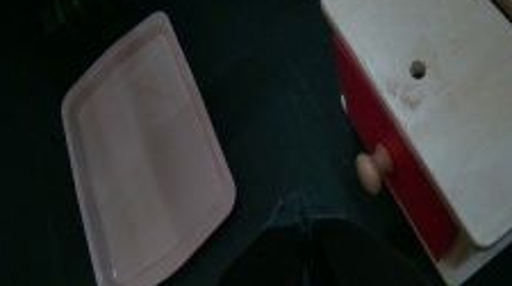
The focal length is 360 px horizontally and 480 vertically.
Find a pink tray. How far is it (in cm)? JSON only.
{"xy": [153, 180], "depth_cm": 33.9}
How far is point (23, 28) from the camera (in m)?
0.477
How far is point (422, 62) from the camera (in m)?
0.191
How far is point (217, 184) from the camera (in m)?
0.316
